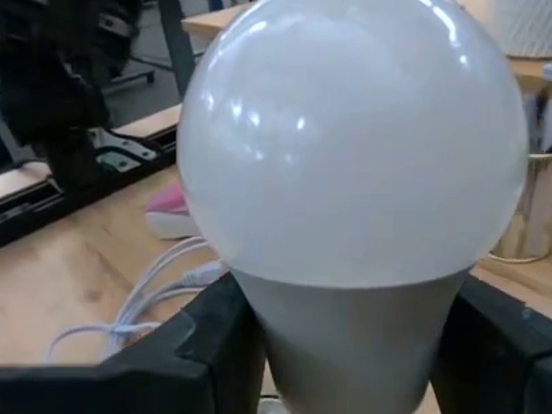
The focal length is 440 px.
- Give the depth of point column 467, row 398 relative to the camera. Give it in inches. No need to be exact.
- Roughly 3 in.
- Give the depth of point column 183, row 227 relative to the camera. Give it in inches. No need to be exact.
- Roughly 16 in.
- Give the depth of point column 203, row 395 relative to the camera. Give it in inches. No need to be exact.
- Roughly 2 in.
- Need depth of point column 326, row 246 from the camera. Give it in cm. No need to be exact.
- Roughly 6 cm.
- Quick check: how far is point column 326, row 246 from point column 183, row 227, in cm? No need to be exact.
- Roughly 37 cm.
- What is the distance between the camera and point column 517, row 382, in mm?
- Roughly 61 mm.
